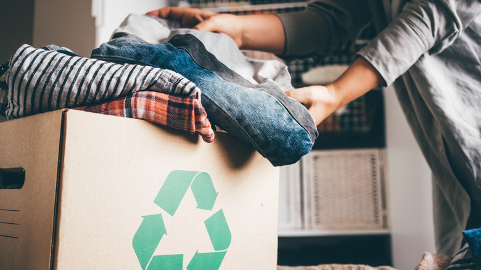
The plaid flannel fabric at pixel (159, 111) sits 75.4 centimeters from the camera.
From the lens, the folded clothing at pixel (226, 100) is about 78.2 centimeters away.
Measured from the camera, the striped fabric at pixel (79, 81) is 72.4 centimeters away.
